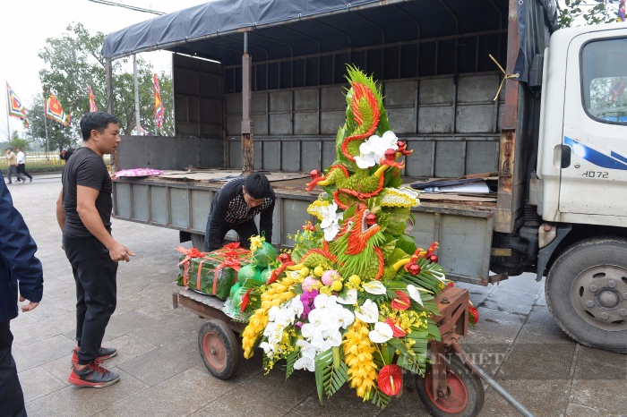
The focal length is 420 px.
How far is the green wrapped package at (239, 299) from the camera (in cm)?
298.0
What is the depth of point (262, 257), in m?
3.146
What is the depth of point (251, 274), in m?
3.084
